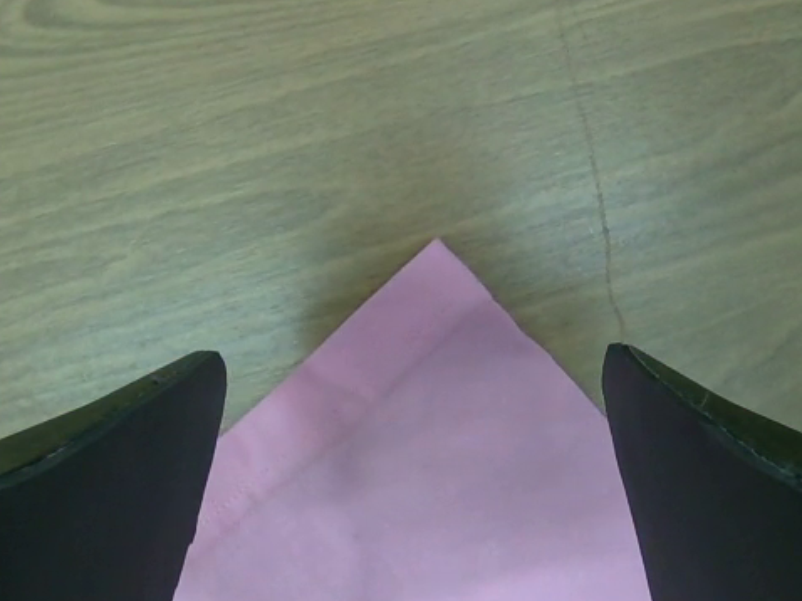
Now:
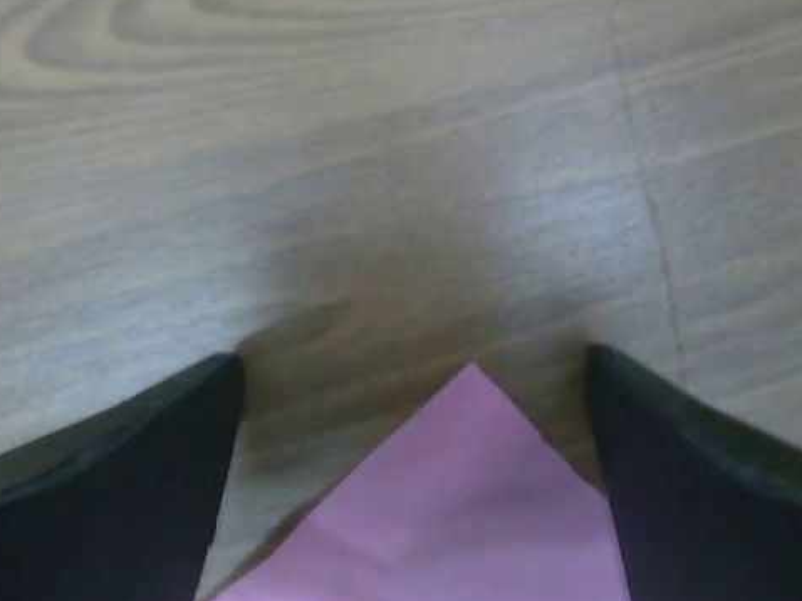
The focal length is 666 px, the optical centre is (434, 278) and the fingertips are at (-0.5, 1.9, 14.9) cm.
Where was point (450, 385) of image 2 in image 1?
[417, 257]
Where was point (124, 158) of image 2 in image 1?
[166, 76]
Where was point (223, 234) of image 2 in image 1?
[243, 136]
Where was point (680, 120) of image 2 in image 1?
[606, 46]
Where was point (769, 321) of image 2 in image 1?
[678, 209]
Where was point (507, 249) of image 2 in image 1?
[467, 149]
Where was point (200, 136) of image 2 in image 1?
[226, 59]
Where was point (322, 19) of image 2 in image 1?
out of view
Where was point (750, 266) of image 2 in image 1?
[662, 164]
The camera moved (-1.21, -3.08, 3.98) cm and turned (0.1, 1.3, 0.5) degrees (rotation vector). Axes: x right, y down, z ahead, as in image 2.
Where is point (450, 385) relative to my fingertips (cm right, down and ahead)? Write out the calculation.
Match in image 1: (417, 257)
Lens distortion: small
Without the rotation = (417, 257) rotated by (-0.1, -1.3, -0.5) degrees = (402, 258)
Parallax in y = 258 − 385 = -127 px
Pixels from centre = 258 − 278 = -20 px
Depth = (focal length × move down − pixels from centre × move ahead) / parallax = (666 × (-3.08) − (-20) × 3.98) / (-127) = (-2051.28 − (-79.6)) / (-127) = -1971.68 / (-127) = 15.5 cm
Right of the camera = (x − centre x) × depth / focal length = (450 − 434) × 15.5 / 666 = 0.4 cm
Down from the camera = (y − centre y) × depth / focal length = (385 − 278) × 15.5 / 666 = 2.5 cm
From the fingertips = (right, down, depth) − fingertips = (0.4, 2.5, 15.5) − (-0.5, 1.9, 14.9) = (0.9, 0.6, 0.6) cm
Between the fingers? yes
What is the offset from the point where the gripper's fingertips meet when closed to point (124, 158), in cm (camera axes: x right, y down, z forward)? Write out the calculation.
Match in image 1: (166, 76)
Lens distortion: small
Without the rotation = (166, 76) rotated by (-0.1, -1.3, -0.5) degrees = (147, 78)
Parallax in y = 78 − 158 = -80 px
Pixels from centre = 78 − 278 = -200 px
Depth = (focal length × move down − pixels from centre × move ahead) / parallax = (666 × (-3.08) − (-200) × 3.98) / (-80) = (-2051.28 − (-796)) / (-80) = -1255.28 / (-80) = 15.7 cm
Right of the camera = (x − centre x) × depth / focal length = (124 − 434) × 15.7 / 666 = -7.3 cm
Down from the camera = (y − centre y) × depth / focal length = (158 − 278) × 15.7 / 666 = -2.8 cm
From the fingertips = (right, down, depth) − fingertips = (-7.3, -2.8, 15.7) − (-0.5, 1.9, 14.9) = (-6.8, -4.7, 0.8) cm
Between the fingers? no
